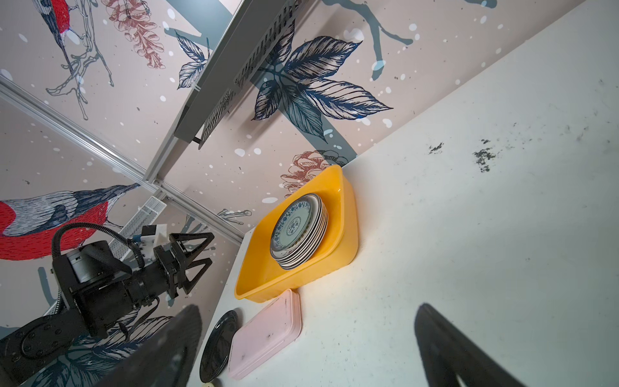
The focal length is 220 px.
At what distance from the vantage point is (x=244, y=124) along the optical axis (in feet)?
2.106

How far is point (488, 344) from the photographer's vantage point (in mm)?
220

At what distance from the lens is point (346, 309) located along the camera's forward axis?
0.362 metres

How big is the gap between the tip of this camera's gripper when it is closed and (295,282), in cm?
37.3

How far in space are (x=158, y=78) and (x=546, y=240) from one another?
0.822m

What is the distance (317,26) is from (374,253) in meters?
0.452

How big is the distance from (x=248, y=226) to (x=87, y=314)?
62.2 cm

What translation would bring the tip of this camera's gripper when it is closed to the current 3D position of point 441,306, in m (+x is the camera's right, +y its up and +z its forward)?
(0.166, -0.084, 0.174)

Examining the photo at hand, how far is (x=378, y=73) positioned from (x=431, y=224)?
13.70 inches

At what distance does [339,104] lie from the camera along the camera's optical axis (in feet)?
1.845

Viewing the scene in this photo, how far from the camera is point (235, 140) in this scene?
68.0cm

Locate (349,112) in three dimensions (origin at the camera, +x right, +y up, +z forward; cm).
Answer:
(10.8, 19.1, 57.2)

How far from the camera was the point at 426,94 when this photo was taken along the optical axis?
0.513 meters

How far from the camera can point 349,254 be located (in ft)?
1.279

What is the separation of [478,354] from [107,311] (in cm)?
47.7

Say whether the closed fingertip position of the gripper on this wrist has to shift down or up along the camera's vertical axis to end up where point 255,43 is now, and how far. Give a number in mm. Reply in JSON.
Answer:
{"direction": "up", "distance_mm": 275}

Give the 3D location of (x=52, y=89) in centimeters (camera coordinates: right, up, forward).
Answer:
(-75.8, 27.9, 63.9)

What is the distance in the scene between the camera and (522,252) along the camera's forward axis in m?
0.242

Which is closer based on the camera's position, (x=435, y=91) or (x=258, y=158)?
(x=435, y=91)

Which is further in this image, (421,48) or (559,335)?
(421,48)

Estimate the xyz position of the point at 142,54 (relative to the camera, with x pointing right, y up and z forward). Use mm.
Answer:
(-425, 325, 553)

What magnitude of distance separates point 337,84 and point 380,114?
5.28 inches

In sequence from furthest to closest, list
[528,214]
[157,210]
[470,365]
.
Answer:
[157,210] → [528,214] → [470,365]

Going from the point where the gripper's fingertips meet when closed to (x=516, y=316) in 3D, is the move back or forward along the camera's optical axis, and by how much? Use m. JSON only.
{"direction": "forward", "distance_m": 0.123}

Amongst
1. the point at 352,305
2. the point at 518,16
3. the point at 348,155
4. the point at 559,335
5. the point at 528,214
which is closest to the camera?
the point at 559,335

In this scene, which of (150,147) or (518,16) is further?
(150,147)

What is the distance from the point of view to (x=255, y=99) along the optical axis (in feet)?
1.938
